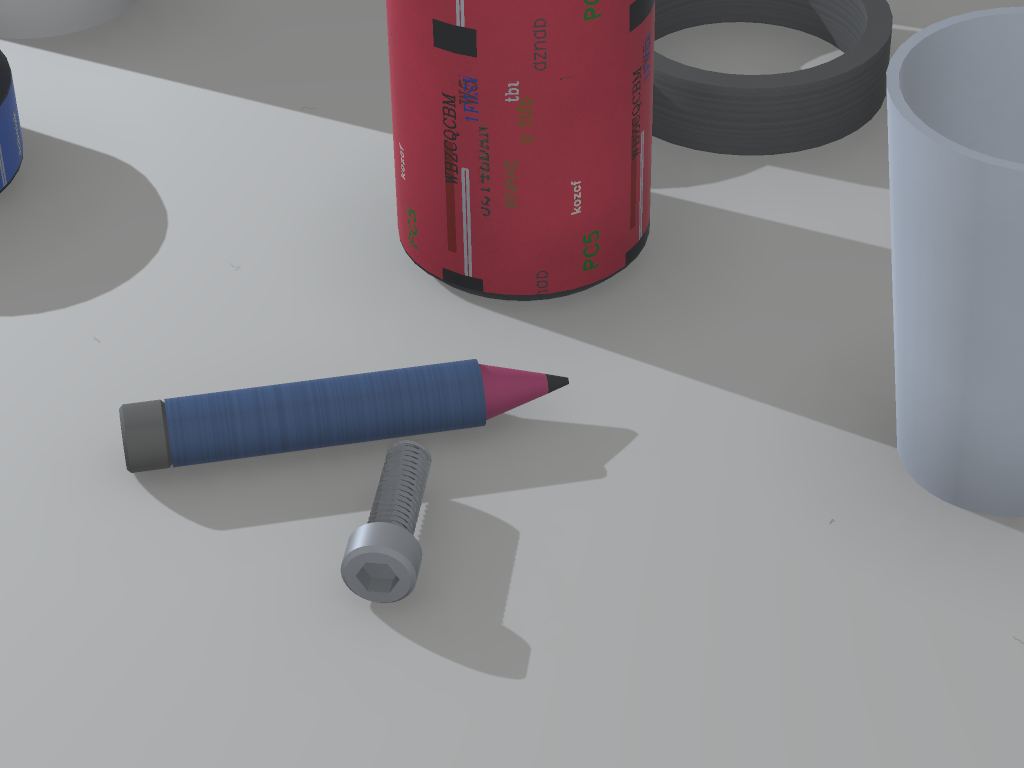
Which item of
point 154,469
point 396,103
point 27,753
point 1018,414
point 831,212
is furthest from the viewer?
point 831,212

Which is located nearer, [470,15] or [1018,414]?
[1018,414]

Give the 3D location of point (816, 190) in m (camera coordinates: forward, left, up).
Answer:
(0.726, -0.092, 0.059)

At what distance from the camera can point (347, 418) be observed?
621mm

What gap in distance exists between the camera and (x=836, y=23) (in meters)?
0.789

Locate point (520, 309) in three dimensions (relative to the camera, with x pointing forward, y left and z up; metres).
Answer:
(0.679, -0.002, 0.021)

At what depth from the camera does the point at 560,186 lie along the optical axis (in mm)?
656

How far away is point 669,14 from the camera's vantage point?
798 mm

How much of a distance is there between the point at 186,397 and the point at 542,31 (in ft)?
0.435

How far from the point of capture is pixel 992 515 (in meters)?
0.606

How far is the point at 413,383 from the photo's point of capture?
625 millimetres

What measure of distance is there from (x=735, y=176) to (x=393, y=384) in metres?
0.160

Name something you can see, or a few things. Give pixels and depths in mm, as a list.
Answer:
- bolt (390, 529): 578 mm

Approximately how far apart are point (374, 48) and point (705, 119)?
4.93 inches

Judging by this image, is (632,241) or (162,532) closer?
(162,532)

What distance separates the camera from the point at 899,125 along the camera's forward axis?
55.4cm

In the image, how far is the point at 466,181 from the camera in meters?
0.657

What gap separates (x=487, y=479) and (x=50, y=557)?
0.369 ft
